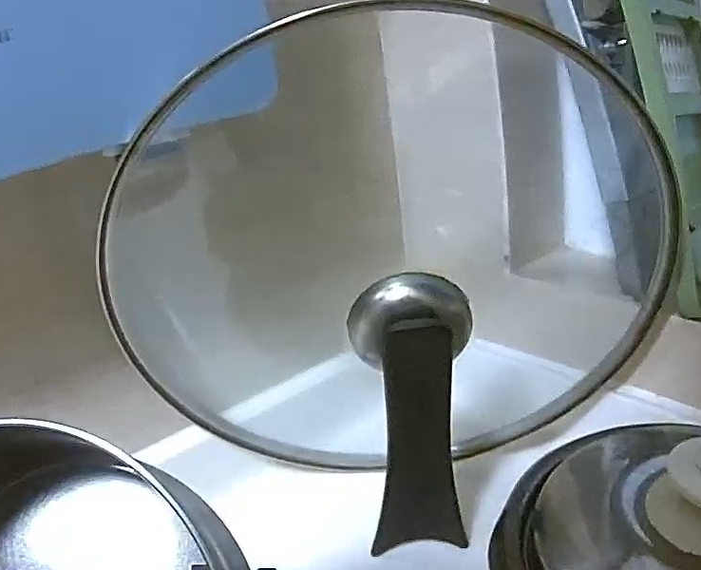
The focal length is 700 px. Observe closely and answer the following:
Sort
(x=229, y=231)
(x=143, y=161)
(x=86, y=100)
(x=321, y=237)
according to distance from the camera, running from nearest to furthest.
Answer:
(x=86, y=100), (x=143, y=161), (x=229, y=231), (x=321, y=237)

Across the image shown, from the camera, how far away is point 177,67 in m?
0.330

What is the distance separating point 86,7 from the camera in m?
0.292

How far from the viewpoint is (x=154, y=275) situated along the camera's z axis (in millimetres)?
418

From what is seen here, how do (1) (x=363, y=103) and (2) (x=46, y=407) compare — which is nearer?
(2) (x=46, y=407)

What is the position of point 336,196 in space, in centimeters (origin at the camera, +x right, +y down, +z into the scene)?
(-0.9, -6.6, 52.5)

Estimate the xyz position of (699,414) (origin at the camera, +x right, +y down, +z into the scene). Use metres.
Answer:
(0.232, 0.074, 0.423)

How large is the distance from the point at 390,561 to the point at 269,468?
0.422 feet

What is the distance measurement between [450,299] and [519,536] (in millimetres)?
119

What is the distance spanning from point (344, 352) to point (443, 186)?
150mm

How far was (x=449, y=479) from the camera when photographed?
0.388m

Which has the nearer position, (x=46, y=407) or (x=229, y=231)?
(x=46, y=407)

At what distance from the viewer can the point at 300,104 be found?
0.487 m

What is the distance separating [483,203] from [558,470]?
0.797 ft

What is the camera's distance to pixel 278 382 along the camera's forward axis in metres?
0.512

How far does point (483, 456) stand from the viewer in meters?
0.502

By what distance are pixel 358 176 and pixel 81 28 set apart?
10.89 inches

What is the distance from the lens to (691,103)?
0.416 metres

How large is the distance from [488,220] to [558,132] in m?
0.100

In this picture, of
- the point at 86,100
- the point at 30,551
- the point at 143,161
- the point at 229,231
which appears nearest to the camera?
the point at 30,551

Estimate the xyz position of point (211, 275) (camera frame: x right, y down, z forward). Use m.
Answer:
(-0.090, -0.007, 0.456)

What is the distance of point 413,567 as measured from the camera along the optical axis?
1.311 ft

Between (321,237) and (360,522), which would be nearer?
(360,522)
